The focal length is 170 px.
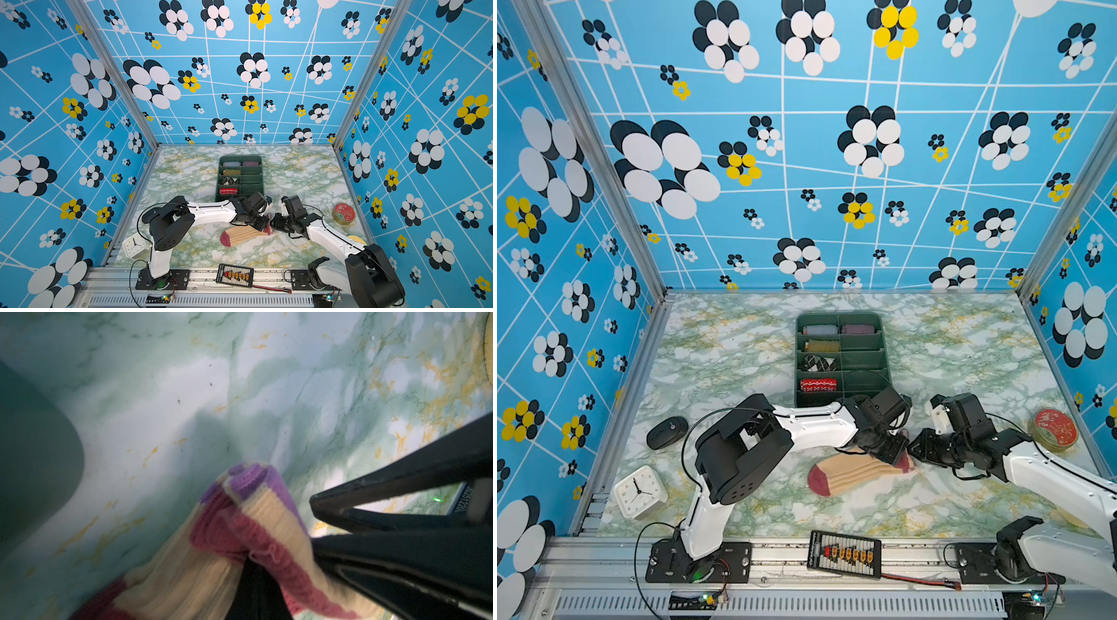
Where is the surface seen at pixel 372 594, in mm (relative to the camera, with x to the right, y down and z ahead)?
(45, 51, 67)

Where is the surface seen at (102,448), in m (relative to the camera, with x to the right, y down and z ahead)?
(-0.065, -0.002, 0.072)

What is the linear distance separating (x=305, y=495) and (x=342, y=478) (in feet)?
0.11

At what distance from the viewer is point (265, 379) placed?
3.91 inches

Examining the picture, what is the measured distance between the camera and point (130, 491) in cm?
7.7

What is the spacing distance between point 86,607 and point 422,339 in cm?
28.7

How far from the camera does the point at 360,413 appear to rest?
5.15 inches

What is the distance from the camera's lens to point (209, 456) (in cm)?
9.0

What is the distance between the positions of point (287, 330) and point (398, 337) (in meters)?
0.11

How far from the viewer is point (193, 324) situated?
0.08 meters

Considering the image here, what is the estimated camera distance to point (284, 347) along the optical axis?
103 mm

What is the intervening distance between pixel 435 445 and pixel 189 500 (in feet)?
0.34

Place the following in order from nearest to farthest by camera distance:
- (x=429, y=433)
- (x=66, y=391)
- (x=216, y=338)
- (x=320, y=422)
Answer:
(x=66, y=391) < (x=216, y=338) < (x=320, y=422) < (x=429, y=433)

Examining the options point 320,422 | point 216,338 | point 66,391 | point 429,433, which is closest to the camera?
point 66,391

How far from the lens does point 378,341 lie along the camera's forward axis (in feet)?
0.44

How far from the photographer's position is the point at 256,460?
100 millimetres

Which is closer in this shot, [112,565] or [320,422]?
[112,565]

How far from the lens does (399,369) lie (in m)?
0.15

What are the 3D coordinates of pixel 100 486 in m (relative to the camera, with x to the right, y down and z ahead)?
(-0.066, 0.013, 0.073)

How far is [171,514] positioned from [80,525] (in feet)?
0.11

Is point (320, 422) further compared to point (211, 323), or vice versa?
point (320, 422)

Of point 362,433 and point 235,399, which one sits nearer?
point 235,399

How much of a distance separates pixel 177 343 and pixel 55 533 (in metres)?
0.09
